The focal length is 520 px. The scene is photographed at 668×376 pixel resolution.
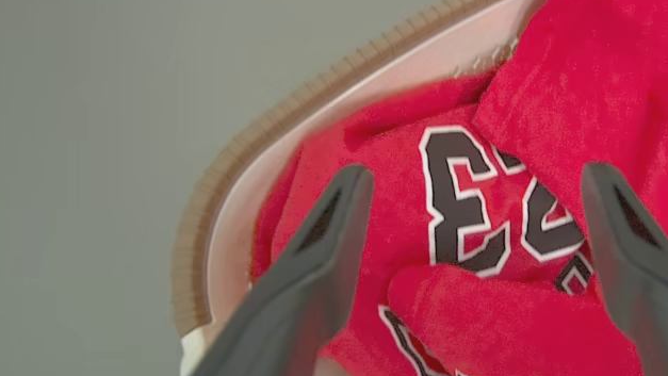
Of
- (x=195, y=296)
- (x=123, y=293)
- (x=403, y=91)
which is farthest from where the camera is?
(x=123, y=293)

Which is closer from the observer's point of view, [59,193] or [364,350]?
[364,350]

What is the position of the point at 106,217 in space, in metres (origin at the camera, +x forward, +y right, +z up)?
(0.384, -0.143, -0.018)

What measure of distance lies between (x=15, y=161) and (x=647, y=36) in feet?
1.327

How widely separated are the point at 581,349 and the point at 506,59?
0.480 feet

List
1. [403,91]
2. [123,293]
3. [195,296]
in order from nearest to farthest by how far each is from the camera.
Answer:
1. [195,296]
2. [403,91]
3. [123,293]

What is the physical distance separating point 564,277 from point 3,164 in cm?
37.0

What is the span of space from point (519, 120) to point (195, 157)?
0.761ft

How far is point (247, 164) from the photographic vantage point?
0.225m

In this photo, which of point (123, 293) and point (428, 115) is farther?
point (123, 293)

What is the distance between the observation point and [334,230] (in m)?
0.092

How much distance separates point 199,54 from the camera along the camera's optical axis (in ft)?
1.330

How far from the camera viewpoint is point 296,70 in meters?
0.391

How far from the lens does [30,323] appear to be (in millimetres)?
373

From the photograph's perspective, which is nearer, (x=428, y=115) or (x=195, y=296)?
(x=195, y=296)

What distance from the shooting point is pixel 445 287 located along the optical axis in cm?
22.1

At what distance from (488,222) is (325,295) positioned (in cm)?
16.3

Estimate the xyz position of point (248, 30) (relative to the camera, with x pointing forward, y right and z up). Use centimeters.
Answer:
(40.6, -6.2, 11.8)

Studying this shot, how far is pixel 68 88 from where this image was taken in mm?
411

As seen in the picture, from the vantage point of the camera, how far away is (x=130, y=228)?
379 millimetres

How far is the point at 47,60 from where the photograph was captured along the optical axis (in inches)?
16.50

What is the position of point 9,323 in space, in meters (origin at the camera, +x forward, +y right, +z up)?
(0.375, -0.194, -0.081)

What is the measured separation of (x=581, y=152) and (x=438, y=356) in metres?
0.112
